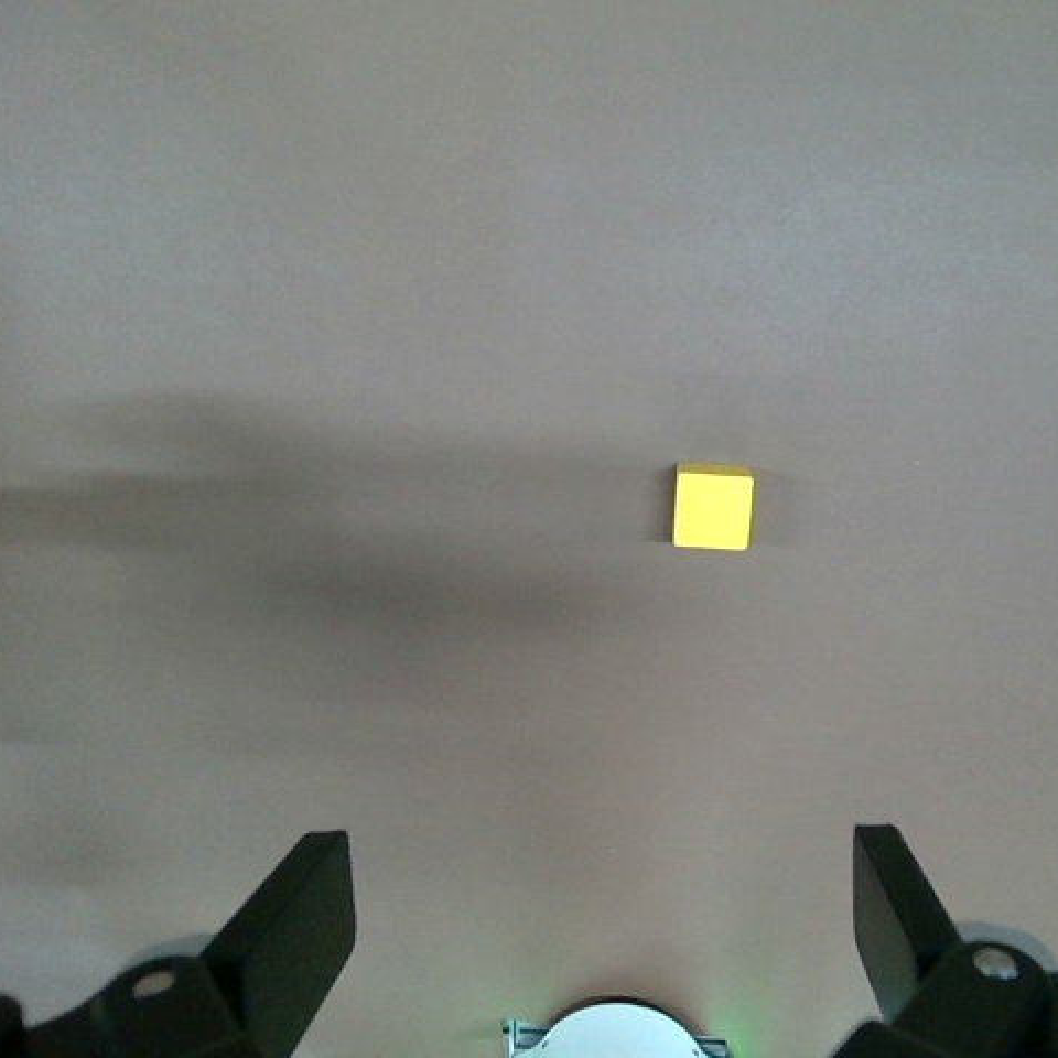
**Question:** Can you estimate how wide the block located at (x=715, y=508) actually is?
Options: 5.3 cm | 3.4 cm
**Answer:** 5.3 cm

